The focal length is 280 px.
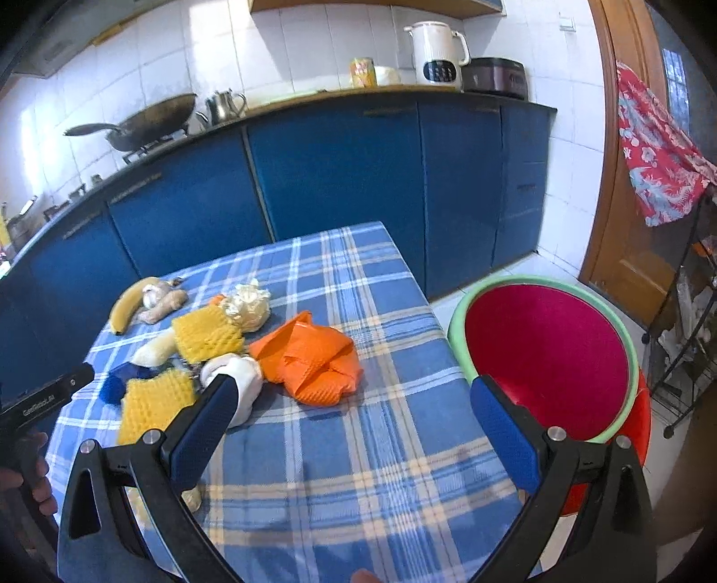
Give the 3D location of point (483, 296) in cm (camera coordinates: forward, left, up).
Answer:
(31.4, -15.6, 0.1)

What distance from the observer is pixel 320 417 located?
0.20 meters

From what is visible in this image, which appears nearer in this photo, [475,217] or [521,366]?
[521,366]

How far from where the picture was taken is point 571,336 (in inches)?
12.11

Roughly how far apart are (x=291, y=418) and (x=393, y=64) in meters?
1.39

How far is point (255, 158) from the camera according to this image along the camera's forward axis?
0.55 meters

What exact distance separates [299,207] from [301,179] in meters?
0.07

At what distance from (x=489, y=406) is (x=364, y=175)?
692 millimetres

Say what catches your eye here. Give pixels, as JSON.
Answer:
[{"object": "wall tiles", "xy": [148, 67]}]

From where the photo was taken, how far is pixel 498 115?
71.7cm

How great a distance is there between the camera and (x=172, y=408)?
0.18m

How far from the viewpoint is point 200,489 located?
152mm

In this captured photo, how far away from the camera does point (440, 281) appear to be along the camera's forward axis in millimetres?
1029

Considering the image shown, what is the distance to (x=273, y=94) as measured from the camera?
2.758 feet

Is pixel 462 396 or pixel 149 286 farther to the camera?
pixel 149 286

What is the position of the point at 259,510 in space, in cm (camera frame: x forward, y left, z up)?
(14.1, 6.8, -15.0)

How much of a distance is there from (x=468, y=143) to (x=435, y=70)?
29.8 cm
